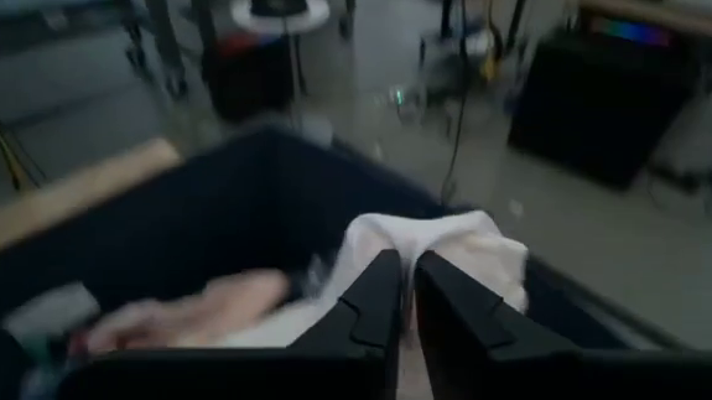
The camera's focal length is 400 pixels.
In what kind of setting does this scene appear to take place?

It appears to be a dim indoor room resembling a workshop or laboratory, with a grey floor.

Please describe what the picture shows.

A blurry, dimly lit view shows a black two-jaw gripper at a white or pale pink cloth over a dark-sided bin containing other indistinct items, with equipment and cables on the floor beyond.

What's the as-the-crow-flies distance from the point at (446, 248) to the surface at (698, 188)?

The 3D distance between the point at (446, 248) and the surface at (698, 188) comes to 246 cm.

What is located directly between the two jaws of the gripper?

Part of a pale cloth

